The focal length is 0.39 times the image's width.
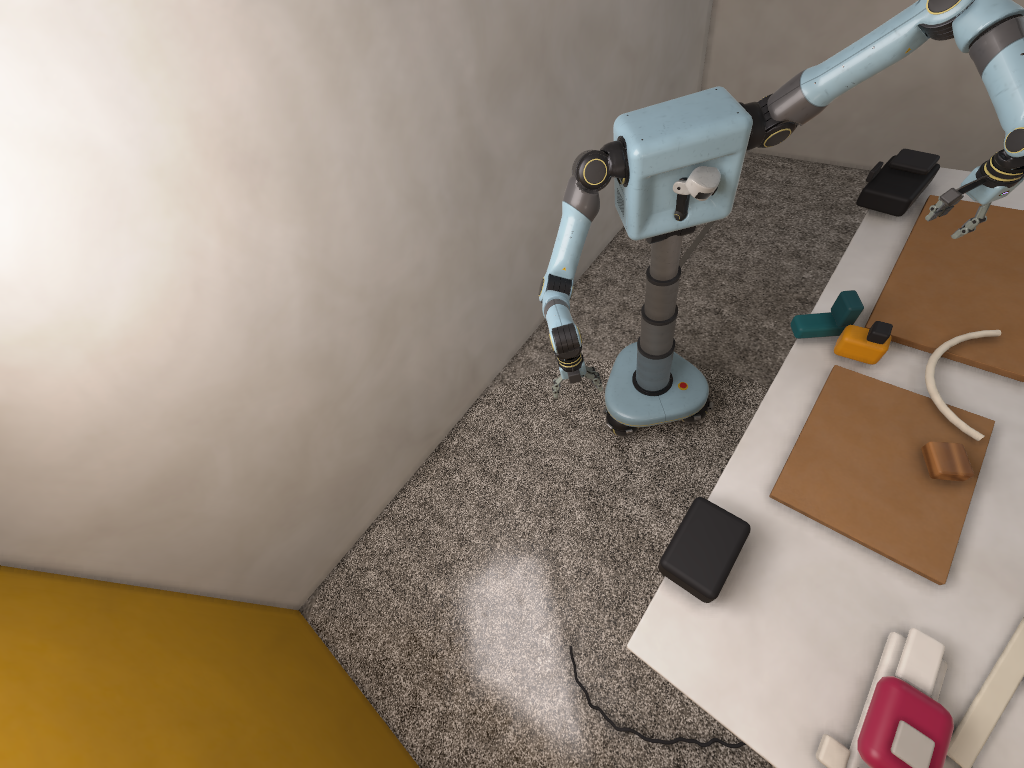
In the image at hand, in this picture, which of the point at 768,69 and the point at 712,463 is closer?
the point at 712,463

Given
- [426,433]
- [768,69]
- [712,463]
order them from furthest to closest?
[768,69] → [426,433] → [712,463]

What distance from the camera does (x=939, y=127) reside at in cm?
257.4

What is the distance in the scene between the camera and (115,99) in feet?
3.062

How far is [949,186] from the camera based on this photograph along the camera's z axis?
1.788 m

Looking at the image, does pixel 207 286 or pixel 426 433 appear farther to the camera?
pixel 426 433

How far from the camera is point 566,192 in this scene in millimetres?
1189

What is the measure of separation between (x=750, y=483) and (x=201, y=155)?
1.813 m

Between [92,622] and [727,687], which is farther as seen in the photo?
[92,622]

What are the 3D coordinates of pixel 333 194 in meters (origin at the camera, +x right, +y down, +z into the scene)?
(-0.591, -0.627, 1.395)

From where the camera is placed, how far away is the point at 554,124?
6.875 ft

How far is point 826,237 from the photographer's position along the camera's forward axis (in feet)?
8.914

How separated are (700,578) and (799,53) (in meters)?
3.374

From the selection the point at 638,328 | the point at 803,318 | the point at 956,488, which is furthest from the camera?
the point at 638,328

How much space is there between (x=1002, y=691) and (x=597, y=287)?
96.18 inches

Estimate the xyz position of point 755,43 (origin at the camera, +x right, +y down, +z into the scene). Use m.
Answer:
(1.625, -2.273, 2.814)

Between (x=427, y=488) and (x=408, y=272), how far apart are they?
1.217 metres

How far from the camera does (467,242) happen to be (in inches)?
77.81

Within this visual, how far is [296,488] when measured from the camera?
71.28 inches

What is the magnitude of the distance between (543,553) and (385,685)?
0.912 metres

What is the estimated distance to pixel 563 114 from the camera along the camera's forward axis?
2116 mm

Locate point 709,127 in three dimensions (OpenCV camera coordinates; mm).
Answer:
(490, -637, 1046)

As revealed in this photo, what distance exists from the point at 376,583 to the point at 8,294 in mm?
1774
